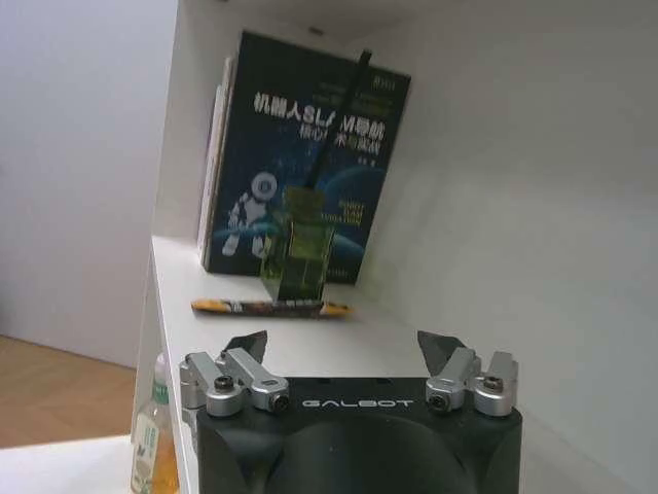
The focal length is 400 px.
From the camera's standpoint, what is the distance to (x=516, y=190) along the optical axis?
316 millimetres

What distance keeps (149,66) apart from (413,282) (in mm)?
1558

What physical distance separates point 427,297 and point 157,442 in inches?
15.68

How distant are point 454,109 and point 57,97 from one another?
1.72 meters

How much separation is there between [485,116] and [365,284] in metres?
0.24

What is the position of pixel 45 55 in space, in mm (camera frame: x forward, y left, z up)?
(1555, 1082, 761)

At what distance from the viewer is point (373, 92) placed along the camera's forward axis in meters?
0.44

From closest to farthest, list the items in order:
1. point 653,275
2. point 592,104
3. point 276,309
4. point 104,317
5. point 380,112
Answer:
1. point 653,275
2. point 592,104
3. point 276,309
4. point 380,112
5. point 104,317

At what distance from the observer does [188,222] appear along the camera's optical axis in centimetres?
58.7

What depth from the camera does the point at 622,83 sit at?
25.2cm

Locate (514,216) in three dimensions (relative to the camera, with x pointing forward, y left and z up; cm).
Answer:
(31.6, -15.1, 2.7)

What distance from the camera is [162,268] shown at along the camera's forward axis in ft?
1.46

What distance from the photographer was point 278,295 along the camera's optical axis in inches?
15.63

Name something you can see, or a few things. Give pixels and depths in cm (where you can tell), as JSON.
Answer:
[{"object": "strip", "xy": [269, 307], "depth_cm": 37.0}, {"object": "dark book", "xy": [309, 154]}]

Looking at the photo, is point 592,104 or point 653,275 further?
point 592,104

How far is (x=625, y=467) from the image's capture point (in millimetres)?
232

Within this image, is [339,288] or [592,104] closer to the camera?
[592,104]

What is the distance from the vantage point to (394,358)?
13.30 inches
